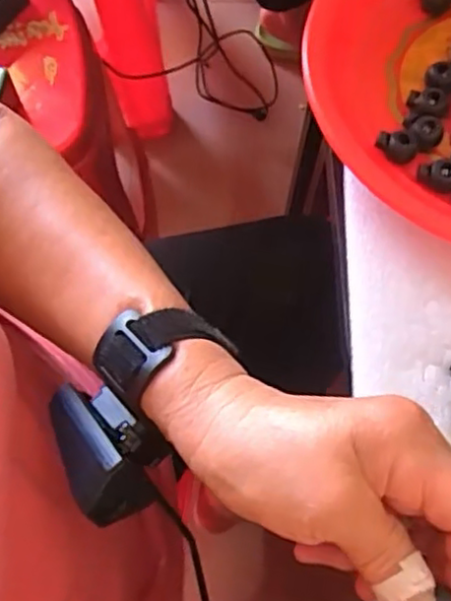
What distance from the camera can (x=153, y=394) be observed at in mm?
290

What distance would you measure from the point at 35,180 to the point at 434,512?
0.252 meters

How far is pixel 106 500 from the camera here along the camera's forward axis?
299 mm

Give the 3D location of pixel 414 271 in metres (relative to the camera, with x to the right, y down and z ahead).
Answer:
(0.097, -0.015, 0.344)

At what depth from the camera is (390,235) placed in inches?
13.78

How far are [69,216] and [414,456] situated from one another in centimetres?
20.8

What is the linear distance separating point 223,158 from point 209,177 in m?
0.043

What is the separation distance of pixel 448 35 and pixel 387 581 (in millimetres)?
311

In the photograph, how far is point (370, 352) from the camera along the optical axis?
0.331 metres

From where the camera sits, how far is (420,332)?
0.334m

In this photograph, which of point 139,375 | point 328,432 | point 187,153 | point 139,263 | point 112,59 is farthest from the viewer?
point 187,153

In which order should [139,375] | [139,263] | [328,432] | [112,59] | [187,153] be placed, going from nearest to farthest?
[328,432]
[139,375]
[139,263]
[112,59]
[187,153]

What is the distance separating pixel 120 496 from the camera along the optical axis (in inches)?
11.88

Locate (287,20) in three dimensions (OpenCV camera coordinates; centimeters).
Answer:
(11.0, -49.9, 120.1)

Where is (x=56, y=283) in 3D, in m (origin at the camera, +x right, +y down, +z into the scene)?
(-0.081, -0.008, 0.329)

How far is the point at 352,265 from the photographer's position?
1.138ft

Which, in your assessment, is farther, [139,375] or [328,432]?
[139,375]

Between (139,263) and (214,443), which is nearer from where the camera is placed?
(214,443)

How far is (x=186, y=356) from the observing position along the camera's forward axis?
0.955 feet

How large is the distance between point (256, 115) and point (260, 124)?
0.017 metres

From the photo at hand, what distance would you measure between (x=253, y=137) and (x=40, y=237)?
3.036 ft

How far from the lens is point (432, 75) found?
37.2 cm

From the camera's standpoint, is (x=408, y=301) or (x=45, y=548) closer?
(x=45, y=548)
